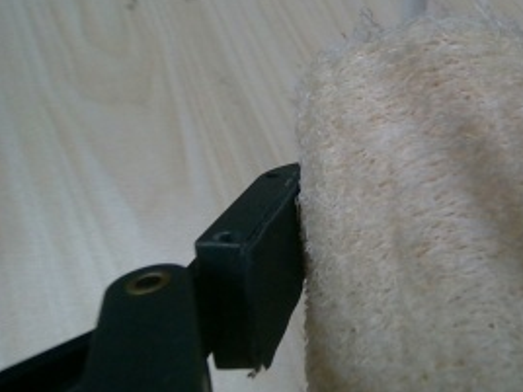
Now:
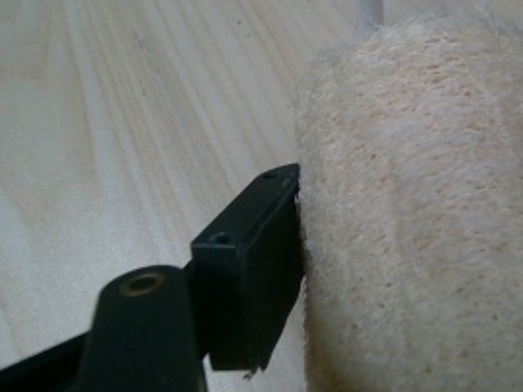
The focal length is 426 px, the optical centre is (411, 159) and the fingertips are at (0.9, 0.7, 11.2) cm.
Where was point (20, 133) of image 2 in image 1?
[131, 149]
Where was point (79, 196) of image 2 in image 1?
[177, 200]
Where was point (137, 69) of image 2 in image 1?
[219, 100]
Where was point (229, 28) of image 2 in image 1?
[291, 70]
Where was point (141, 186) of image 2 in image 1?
[224, 193]
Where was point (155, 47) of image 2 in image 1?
[233, 83]
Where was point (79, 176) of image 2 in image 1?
[176, 185]
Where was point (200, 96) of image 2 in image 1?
[268, 124]
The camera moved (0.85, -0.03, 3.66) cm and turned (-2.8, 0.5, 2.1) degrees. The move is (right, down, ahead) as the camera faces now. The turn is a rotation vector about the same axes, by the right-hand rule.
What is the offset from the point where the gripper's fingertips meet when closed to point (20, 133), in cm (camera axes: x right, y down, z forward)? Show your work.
Same point in image 1: (131, 149)
Lens distortion: small
Without the rotation = (131, 149) rotated by (2.8, -0.5, -2.1) degrees = (125, 138)
Parallax in x = 125 - 20 = 105 px
Pixels from centre = 125 - 411 = -286 px
Depth = (focal length * move right - pixels from centre * move ahead) / parallax = (426 * 0.85 - (-286) * 3.66) / 105 = (362.1 - (-1046.76)) / 105 = 1408.86 / 105 = 13.4 cm
Right of the camera = (x - centre x) * depth / focal length = (20 - 411) * 13.4 / 426 = -12.3 cm
Down from the camera = (y - centre y) * depth / focal length = (133 - 159) * 13.4 / 426 = -0.8 cm
Offset = (right, down, depth) - fingertips = (-12.3, -0.8, 13.4) - (0.9, 0.7, 11.2) = (-13.2, -1.5, 2.2) cm
Between the fingers? no
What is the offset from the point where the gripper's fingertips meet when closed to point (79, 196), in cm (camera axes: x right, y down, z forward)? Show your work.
Same point in image 1: (177, 200)
Lens distortion: small
Without the rotation = (177, 200) rotated by (2.8, -0.5, -2.1) degrees = (174, 188)
Parallax in x = 174 - 79 = 95 px
Pixels from centre = 174 - 411 = -237 px
Depth = (focal length * move right - pixels from centre * move ahead) / parallax = (426 * 0.85 - (-237) * 3.66) / 95 = (362.1 - (-867.42)) / 95 = 1229.52 / 95 = 12.9 cm
Right of the camera = (x - centre x) * depth / focal length = (79 - 411) * 12.9 / 426 = -10.1 cm
Down from the camera = (y - centre y) * depth / focal length = (196 - 159) * 12.9 / 426 = 1.1 cm
Offset = (right, down, depth) - fingertips = (-10.1, 1.1, 12.9) - (0.9, 0.7, 11.2) = (-11.0, 0.4, 1.7) cm
Between the fingers? no
